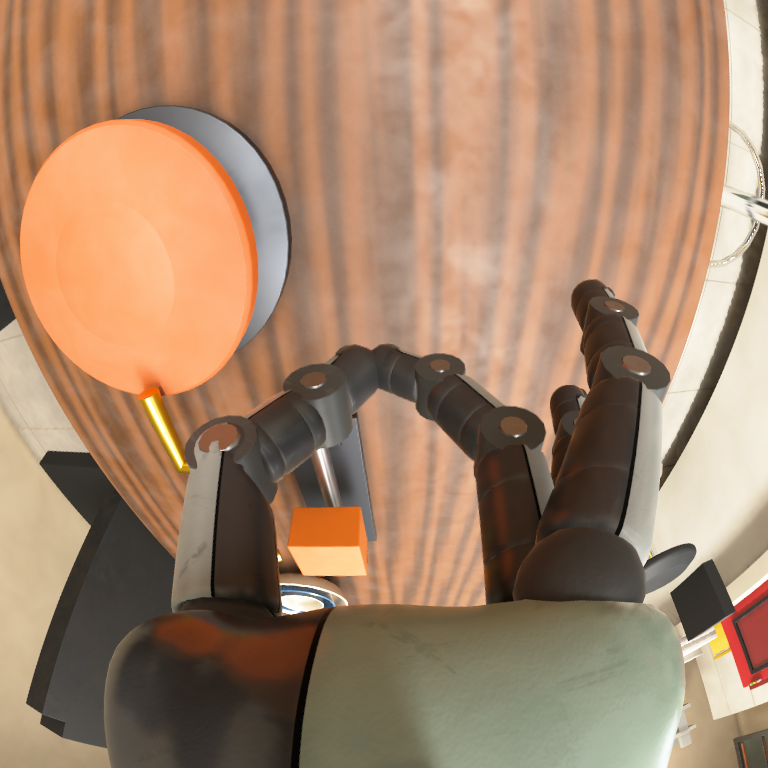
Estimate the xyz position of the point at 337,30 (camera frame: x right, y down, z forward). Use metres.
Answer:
(-0.035, -0.267, 0.194)

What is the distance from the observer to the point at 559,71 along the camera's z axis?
8.15 inches

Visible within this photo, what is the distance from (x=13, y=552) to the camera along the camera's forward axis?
1239 mm

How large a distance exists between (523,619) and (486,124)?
1.042ft

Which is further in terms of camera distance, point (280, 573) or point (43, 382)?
point (43, 382)

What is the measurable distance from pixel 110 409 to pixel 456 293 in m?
0.449

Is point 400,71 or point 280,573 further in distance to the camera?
point 280,573

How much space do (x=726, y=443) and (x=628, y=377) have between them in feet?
5.852

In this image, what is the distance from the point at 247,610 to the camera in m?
0.057

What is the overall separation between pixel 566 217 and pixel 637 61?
6.95 inches

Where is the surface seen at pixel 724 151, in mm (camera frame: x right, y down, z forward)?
(353, -241, 220)

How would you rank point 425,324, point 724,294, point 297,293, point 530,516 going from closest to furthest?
point 530,516
point 297,293
point 425,324
point 724,294

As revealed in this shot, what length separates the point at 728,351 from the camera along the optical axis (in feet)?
4.025

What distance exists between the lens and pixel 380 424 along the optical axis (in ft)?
1.385

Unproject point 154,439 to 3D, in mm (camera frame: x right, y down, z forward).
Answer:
(-308, 74, 437)

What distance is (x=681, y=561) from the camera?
0.945 metres

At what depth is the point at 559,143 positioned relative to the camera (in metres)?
0.246

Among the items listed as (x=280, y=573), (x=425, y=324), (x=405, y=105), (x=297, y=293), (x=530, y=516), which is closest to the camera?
(x=530, y=516)

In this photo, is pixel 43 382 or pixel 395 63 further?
pixel 43 382

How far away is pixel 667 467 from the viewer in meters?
1.684

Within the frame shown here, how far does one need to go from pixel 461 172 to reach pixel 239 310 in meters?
0.203

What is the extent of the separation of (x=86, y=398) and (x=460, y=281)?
48.6cm

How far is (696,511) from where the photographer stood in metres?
1.286
